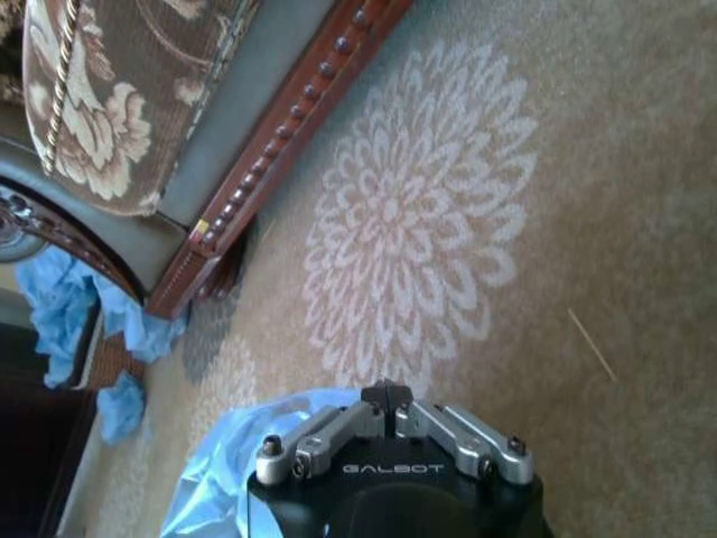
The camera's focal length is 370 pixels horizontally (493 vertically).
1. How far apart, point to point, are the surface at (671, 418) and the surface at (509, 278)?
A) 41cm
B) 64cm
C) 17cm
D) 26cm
C
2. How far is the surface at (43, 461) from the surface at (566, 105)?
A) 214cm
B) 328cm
A
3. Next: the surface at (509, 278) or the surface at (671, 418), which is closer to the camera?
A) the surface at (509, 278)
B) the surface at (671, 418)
B
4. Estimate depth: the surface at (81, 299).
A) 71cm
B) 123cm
B
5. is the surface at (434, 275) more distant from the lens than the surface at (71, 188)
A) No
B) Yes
A
